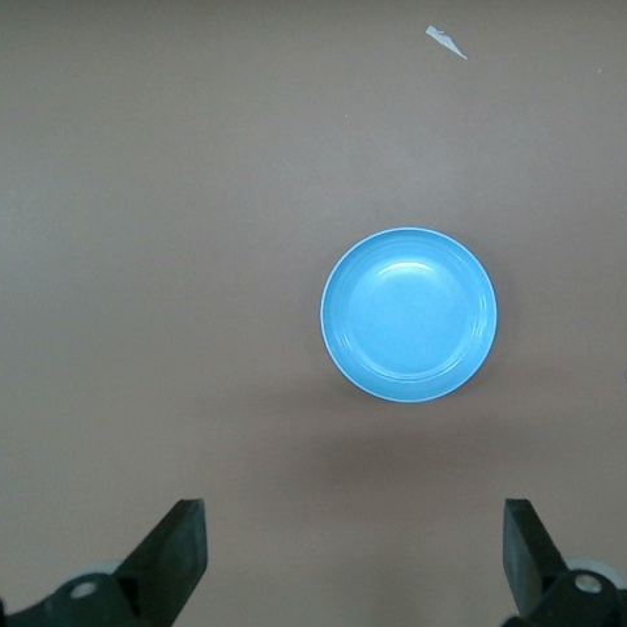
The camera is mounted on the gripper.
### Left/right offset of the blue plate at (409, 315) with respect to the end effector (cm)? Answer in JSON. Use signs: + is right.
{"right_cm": 3.4}

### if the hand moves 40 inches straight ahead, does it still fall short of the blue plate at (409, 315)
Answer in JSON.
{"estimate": false}

